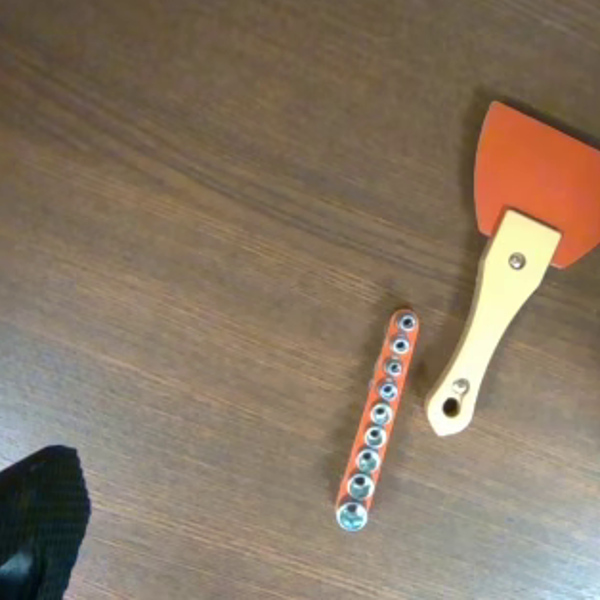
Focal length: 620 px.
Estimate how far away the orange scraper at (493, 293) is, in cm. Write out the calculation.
Actual size ≈ 17.6 cm
Opposite edges: (430, 422), (569, 139)
Apparent size = √((569 − 430)² + (422 − 139)²) = 315 px
Distance from the camera = focal length × actual size ÷ apparent size = 620 × 17.6 ÷ 315 = 34.6 cm
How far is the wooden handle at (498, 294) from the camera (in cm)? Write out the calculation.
Actual size ≈ 12.9 cm
Opposite edges: (434, 430), (534, 220)
Apparent size = √((534 − 434)² + (430 − 220)²) = 233 px
Distance from the camera = focal length × actual size ÷ apparent size = 620 × 12.9 ÷ 233 = 34.3 cm
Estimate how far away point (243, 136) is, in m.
0.352
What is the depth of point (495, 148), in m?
0.348
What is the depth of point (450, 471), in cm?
35.5
